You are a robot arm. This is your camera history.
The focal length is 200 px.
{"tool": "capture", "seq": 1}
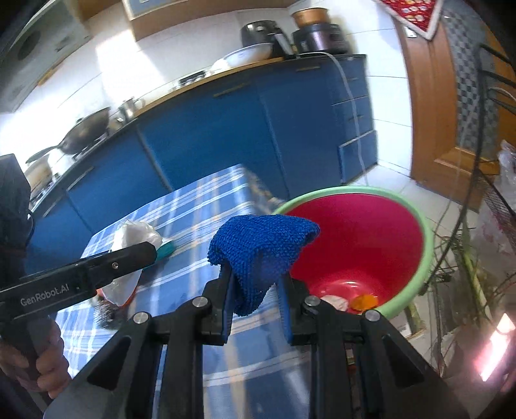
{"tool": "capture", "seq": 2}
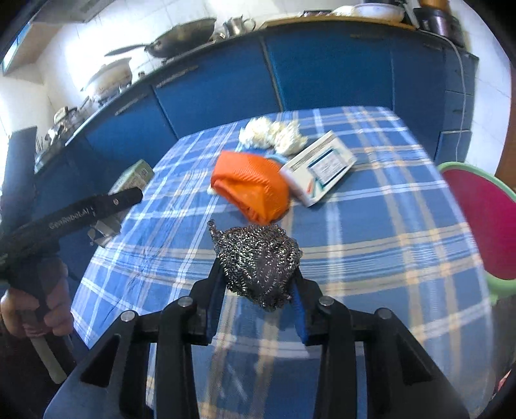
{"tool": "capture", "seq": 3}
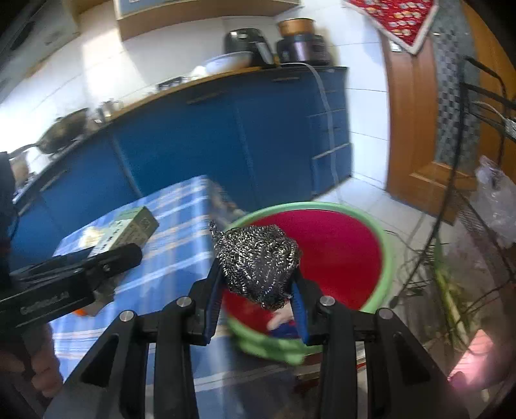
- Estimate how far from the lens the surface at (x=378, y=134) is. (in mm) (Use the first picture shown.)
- Roughly 1070 millimetres.
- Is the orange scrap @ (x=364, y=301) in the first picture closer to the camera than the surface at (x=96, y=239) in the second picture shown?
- No.
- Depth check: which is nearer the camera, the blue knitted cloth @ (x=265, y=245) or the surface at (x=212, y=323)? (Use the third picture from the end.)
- The surface at (x=212, y=323).
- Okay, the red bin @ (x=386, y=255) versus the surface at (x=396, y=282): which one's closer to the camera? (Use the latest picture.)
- The red bin @ (x=386, y=255).
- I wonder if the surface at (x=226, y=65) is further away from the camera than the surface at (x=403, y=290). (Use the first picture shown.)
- Yes.
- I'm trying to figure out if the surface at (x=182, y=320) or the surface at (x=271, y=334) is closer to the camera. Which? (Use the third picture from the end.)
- The surface at (x=182, y=320).
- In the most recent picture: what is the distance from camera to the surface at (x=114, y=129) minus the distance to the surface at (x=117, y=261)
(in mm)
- Roughly 388 millimetres.
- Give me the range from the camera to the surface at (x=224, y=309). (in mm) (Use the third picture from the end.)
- Roughly 75 millimetres.
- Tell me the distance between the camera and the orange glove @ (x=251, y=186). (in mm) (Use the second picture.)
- Roughly 192 millimetres.
